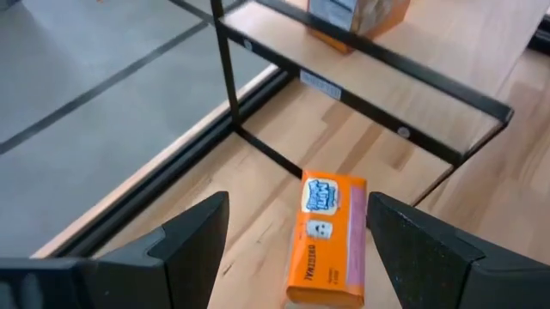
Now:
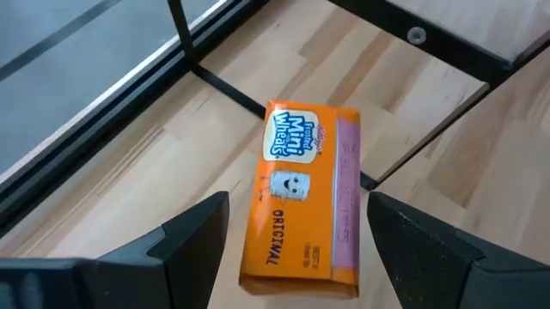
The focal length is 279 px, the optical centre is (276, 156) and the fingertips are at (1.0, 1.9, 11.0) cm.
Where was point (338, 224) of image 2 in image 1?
[350, 256]
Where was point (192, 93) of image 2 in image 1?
[236, 150]
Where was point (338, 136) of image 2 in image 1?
[351, 198]
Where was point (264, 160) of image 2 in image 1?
[302, 211]
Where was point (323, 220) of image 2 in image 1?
[341, 253]
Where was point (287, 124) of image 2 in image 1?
[317, 188]
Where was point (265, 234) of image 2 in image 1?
[304, 260]
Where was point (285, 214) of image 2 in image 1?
[316, 247]
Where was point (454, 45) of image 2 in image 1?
[428, 140]
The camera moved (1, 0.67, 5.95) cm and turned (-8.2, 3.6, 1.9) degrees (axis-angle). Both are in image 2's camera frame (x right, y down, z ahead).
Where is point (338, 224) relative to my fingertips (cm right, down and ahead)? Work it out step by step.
In image 1: (350, 256)
Lens distortion: small
Without the rotation = (350, 256) rotated by (8.2, -3.6, -1.9) degrees = (331, 210)
Disparity in y = 210 − 224 = -14 px
Pixels from centre = 210 − 156 = 54 px
Depth = (focal length × move down − pixels from centre × move ahead) / disparity = (279 × 0.67 − 54 × 5.95) / (-14) = (186.93 − 321.3) / (-14) = -134.37 / (-14) = 9.6 cm
Right of the camera = (x − centre x) × depth / focal length = (338 − 276) × 9.6 / 279 = 2.1 cm
Down from the camera = (y − centre y) × depth / focal length = (224 − 156) × 9.6 / 279 = 2.3 cm
Offset = (right, down, depth) − fingertips = (2.1, 2.3, 9.6) − (1.0, 1.9, 11.0) = (1.1, 0.4, -1.4) cm
Would closing now pinch that exact spot? yes
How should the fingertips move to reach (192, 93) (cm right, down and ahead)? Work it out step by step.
In image 1: (236, 150)
Lens distortion: small
Without the rotation = (236, 150) rotated by (8.2, -3.6, -1.9) degrees = (216, 111)
Disparity in x = 216 − 192 = 24 px
Pixels from centre = 216 − 276 = -60 px
Depth = (focal length × move right − pixels from centre × move ahead) / disparity = (279 × 1 − (-60) × 5.95) / 24 = (279 − (-357)) / 24 = 636 / 24 = 26.5 cm
Right of the camera = (x − centre x) × depth / focal length = (192 − 276) × 26.5 / 279 = -8.0 cm
Down from the camera = (y − centre y) × depth / focal length = (93 − 156) × 26.5 / 279 = -6.0 cm
Offset = (right, down, depth) − fingertips = (-8.0, -6.0, 26.5) − (1.0, 1.9, 11.0) = (-9.0, -7.9, 15.5) cm
Would closing now pinch that exact spot? no
